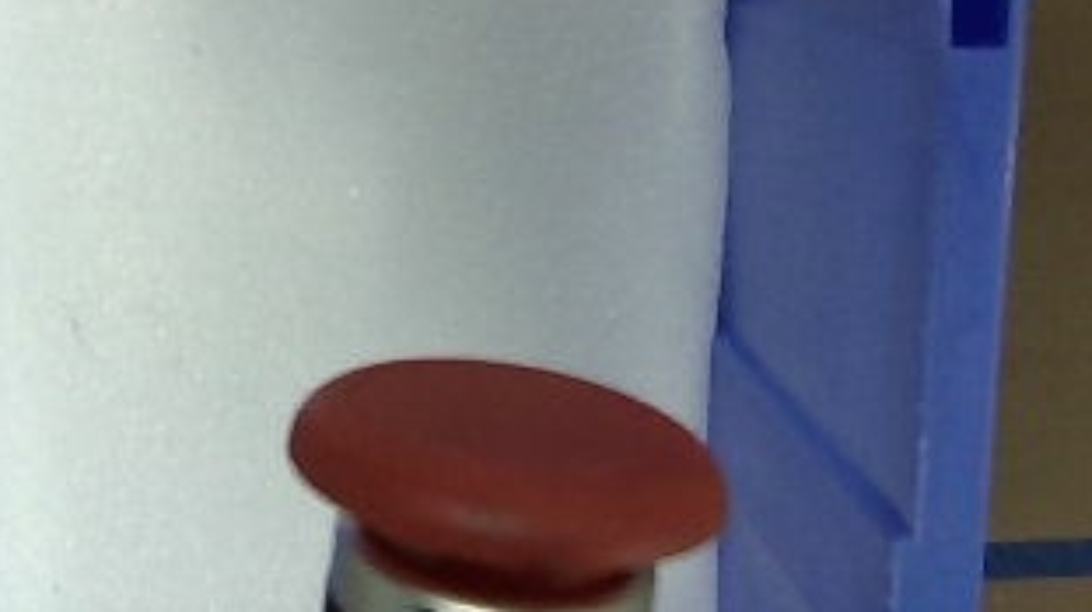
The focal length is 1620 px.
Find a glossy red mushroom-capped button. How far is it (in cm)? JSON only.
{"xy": [509, 477], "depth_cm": 13.6}
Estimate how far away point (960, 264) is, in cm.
23.7
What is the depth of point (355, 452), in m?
0.142
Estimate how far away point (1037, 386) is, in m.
0.385
